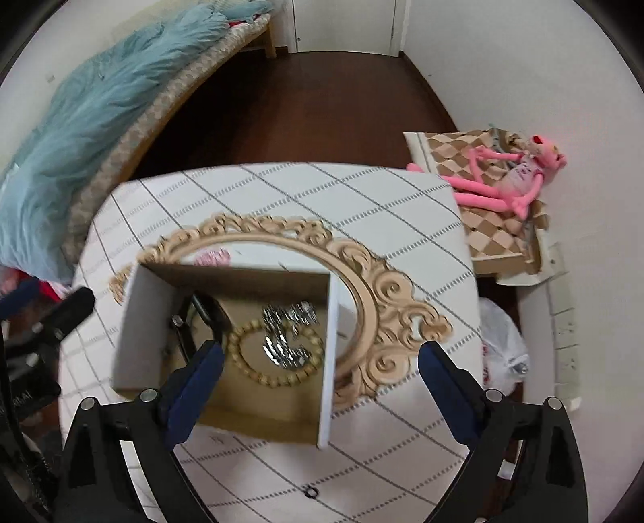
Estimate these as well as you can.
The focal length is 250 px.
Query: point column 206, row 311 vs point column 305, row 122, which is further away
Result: point column 305, row 122
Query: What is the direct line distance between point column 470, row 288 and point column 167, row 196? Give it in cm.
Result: 40.8
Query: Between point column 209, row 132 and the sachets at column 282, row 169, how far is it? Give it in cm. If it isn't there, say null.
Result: null
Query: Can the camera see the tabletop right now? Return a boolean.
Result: true
